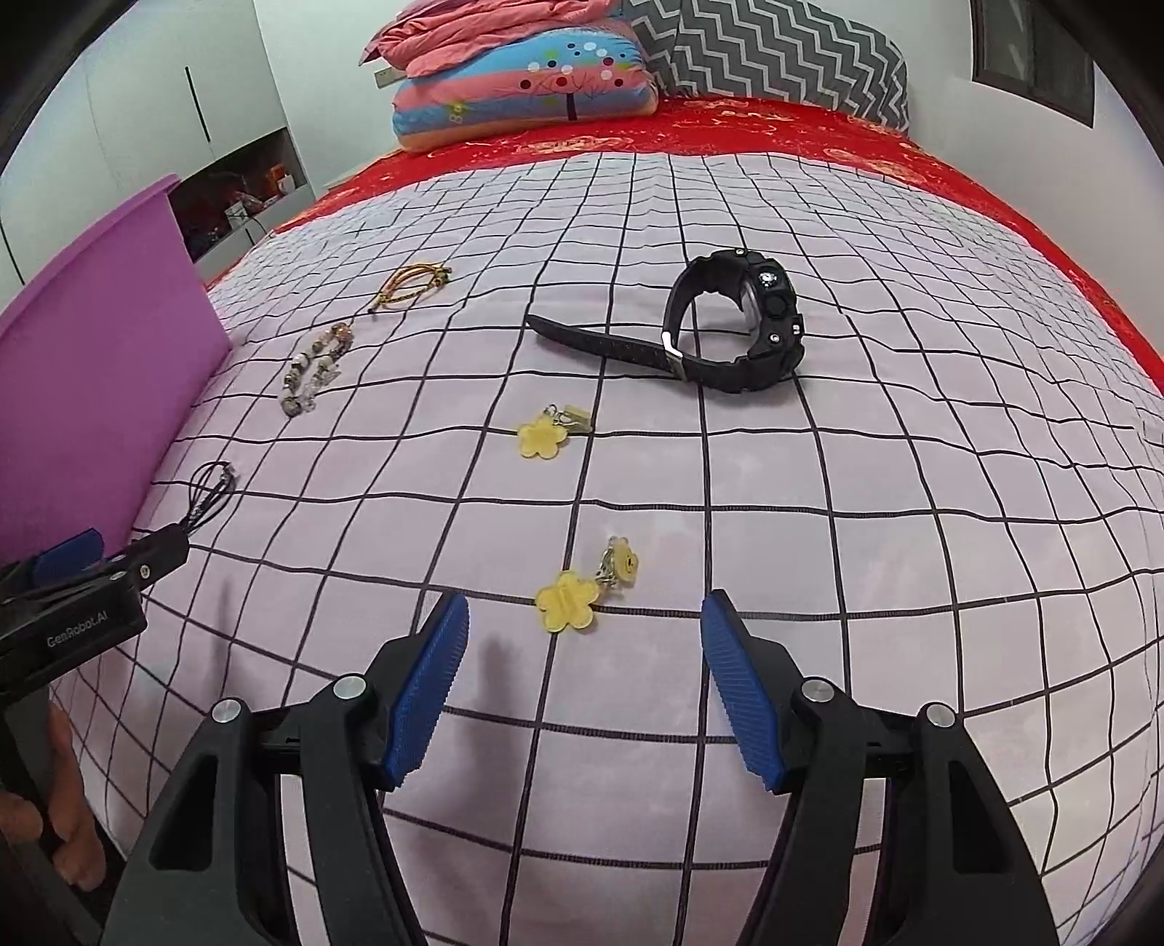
**If you widened the canvas to add room next to the flower charm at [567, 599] on the side away from the chunky black rubber-strapped watch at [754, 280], which edge would you extend, right or left?**
left

**If the chunky black rubber-strapped watch got shoved away from the flower charm, would it move to the right from the camera's view?**
yes

**After exchanging the two side halves of this picture, would the left half contain the part of the grid cloth at [935, 514]?**
yes

